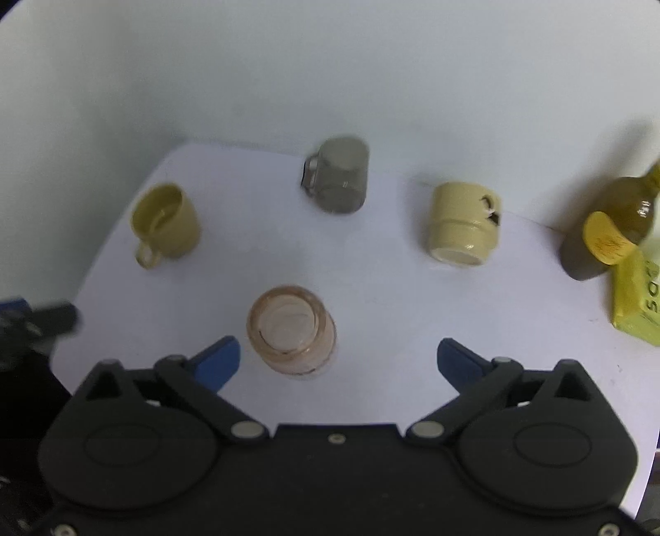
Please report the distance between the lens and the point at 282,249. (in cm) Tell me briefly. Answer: Seen from the camera, the point at 282,249 lies at a depth of 38.8 cm.
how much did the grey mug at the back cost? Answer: Can't tell from the photo.
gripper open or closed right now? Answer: The gripper is open, with its blue-tipped fingers spread apart.
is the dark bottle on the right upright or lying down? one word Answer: Upright
